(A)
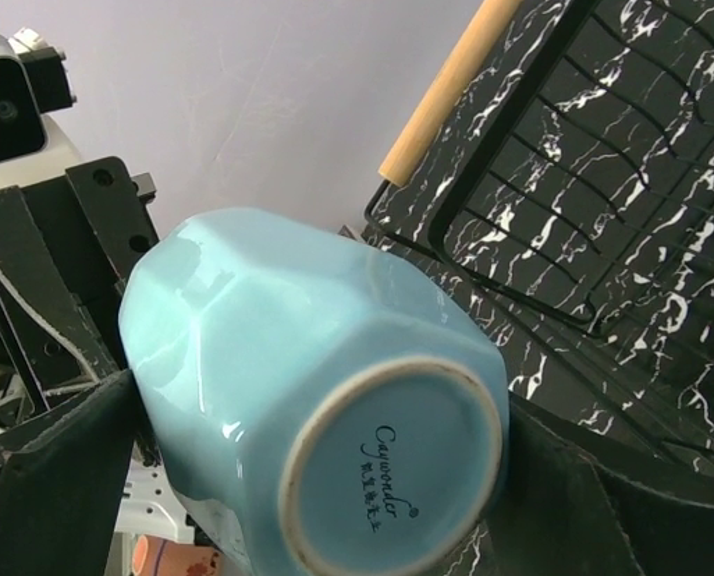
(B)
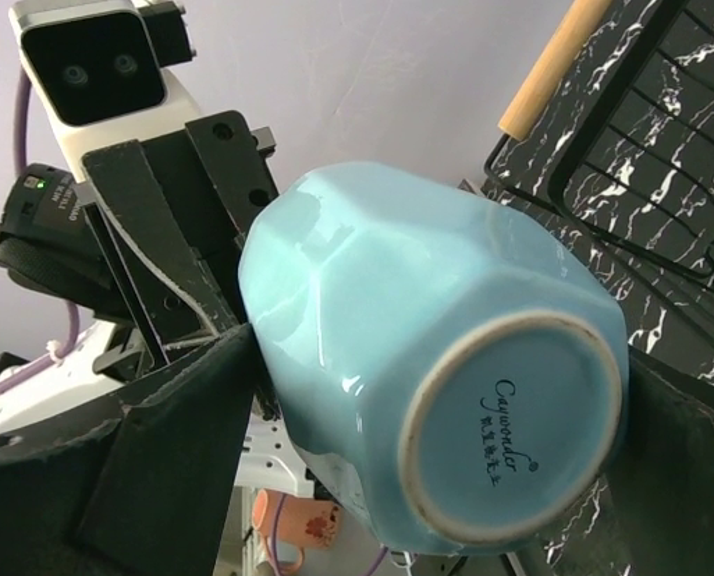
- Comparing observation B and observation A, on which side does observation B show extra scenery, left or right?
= left
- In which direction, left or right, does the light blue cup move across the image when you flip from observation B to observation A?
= left
